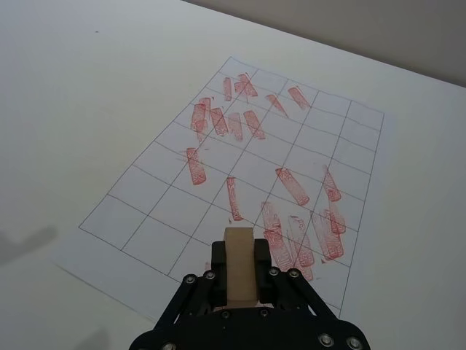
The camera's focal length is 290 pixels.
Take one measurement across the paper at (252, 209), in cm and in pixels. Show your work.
Actual size ≈ 20.4 cm
Edges: (129, 166), (354, 245)
Size in pixels = √((354 - 129)² + (245 - 166)²) = 238 px
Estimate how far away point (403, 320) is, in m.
0.20
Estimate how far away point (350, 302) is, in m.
0.21
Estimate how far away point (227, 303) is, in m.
0.15
